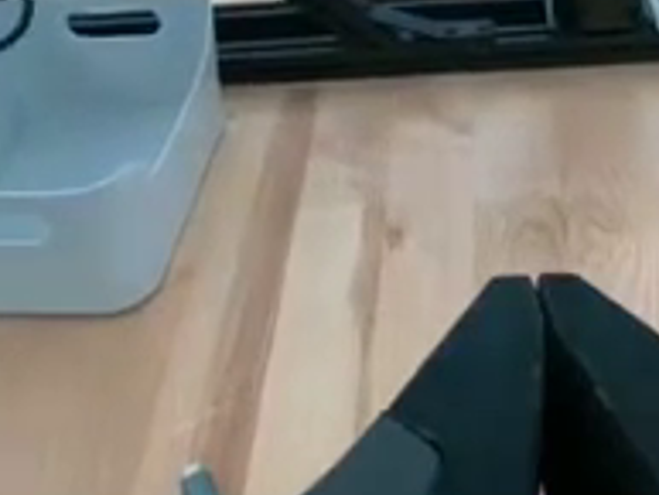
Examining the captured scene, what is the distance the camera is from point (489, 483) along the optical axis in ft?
0.217

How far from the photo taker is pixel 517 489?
0.215ft

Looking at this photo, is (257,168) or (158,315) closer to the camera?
(158,315)

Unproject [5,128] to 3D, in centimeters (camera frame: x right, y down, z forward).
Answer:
(-18.4, -7.0, 64.4)

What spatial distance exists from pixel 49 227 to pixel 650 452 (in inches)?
18.16

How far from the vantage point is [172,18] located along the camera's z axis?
63.8 cm

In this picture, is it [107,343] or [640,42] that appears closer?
[107,343]

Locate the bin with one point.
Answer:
(25, 158)

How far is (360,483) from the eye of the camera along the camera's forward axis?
67 millimetres

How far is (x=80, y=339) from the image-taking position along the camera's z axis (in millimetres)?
539

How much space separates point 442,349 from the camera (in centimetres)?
8.8

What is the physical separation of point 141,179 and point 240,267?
7.6 centimetres

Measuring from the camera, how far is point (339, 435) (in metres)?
0.472

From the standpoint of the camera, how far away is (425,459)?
0.227 feet

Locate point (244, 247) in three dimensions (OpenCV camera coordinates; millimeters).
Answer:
(-42, -1, 574)

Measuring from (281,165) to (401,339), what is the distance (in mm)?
158
